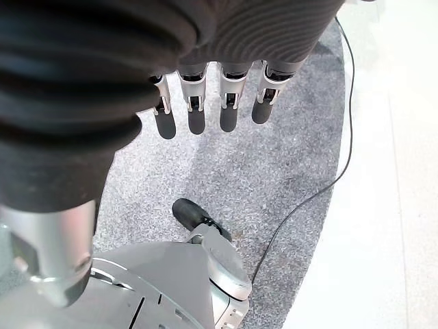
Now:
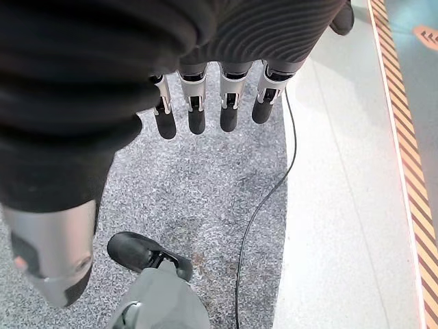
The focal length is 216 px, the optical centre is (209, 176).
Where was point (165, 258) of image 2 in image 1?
[211, 225]
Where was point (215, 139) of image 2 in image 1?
[270, 139]
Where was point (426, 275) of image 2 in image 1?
out of view
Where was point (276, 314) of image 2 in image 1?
[296, 299]
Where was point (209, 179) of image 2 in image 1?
[258, 173]
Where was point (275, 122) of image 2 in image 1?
[332, 132]
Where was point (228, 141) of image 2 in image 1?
[281, 143]
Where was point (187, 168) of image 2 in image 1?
[241, 160]
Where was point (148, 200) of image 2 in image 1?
[206, 179]
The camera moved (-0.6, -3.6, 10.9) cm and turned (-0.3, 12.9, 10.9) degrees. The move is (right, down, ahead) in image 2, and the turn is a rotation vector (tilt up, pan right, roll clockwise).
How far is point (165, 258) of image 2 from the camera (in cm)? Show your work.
In image 1: (211, 225)
Lens distortion: small
With the camera's turn undone = (211, 225) rotated by (0.3, -12.9, -10.9) degrees = (171, 228)
Parallax in y = 228 - 258 = -30 px
Pixels from centre = 228 - 176 = 52 px
Depth = (focal length * move down - pixels from centre * move ahead) / parallax = (216 * (-3.6) - 52 * 10.9) / (-30) = (-777.6 - 566.8) / (-30) = -1344.4 / (-30) = 44.8 cm
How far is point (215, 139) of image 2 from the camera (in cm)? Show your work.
In image 1: (270, 139)
Lens distortion: small
With the camera's turn undone = (270, 139) rotated by (0.3, -12.9, -10.9) degrees = (212, 133)
Parallax in y = 133 - 139 = -6 px, too small to triangulate
Depth ~ 62.6 cm
